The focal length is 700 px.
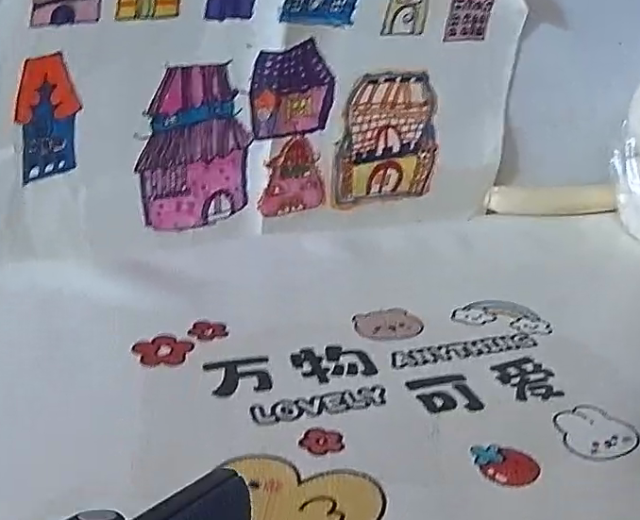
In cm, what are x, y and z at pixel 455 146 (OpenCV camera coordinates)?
(10.2, -8.8, 53.2)

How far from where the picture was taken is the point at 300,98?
475mm

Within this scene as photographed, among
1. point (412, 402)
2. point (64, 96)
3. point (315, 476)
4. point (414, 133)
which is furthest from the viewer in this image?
point (414, 133)

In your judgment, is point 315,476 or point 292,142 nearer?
point 315,476

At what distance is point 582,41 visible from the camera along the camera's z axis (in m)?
0.537

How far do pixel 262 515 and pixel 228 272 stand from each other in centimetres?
20.9

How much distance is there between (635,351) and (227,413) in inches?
9.18

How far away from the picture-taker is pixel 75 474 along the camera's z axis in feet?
0.882

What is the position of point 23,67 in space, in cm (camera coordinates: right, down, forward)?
(-18.8, -11.8, 39.9)

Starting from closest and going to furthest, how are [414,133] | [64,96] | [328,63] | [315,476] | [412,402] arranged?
1. [315,476]
2. [412,402]
3. [64,96]
4. [328,63]
5. [414,133]

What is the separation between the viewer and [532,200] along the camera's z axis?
549mm

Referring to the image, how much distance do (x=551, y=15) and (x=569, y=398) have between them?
0.331 m

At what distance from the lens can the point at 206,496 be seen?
0.390ft

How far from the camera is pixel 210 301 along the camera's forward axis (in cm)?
40.7

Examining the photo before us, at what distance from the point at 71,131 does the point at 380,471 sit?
0.290m

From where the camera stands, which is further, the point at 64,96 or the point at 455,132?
the point at 455,132

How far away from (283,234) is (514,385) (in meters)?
0.215

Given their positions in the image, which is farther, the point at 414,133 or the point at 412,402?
the point at 414,133

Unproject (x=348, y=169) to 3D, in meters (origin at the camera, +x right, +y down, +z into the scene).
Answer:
(0.020, -0.065, 0.507)

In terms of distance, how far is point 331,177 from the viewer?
0.505m

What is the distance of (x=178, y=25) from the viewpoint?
426mm

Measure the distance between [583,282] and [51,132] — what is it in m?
0.367

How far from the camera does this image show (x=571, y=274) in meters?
0.470
